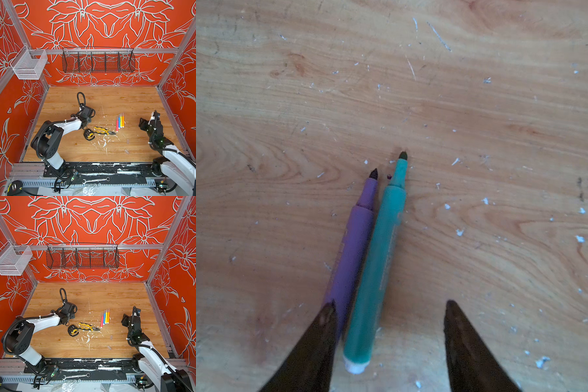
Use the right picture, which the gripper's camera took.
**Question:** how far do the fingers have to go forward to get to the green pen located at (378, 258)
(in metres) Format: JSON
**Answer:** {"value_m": 0.038}

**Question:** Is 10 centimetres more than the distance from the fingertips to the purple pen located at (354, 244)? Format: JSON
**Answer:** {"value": true}

